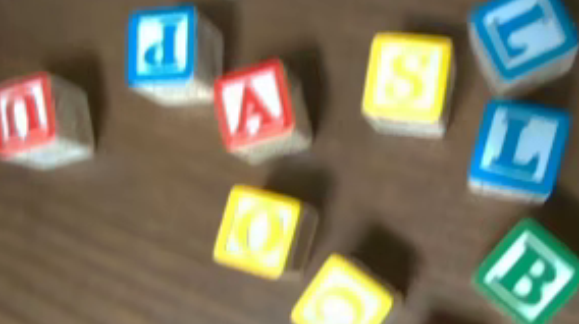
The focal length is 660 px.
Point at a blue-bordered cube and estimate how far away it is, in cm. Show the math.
Pixel: (522, 27)
Opposite edges: (479, 61), (569, 16)
Apparent size = sqrt((569 - 479)**2 + (61 - 16)**2) = 101 px
Real size ~ 3.4 cm
Depth = focal length * real size / apparent size = 660 * 3.4 / 101 = 22.2 cm
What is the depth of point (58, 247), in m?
0.31
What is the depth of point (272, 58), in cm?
29.0
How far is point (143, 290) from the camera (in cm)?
29.8
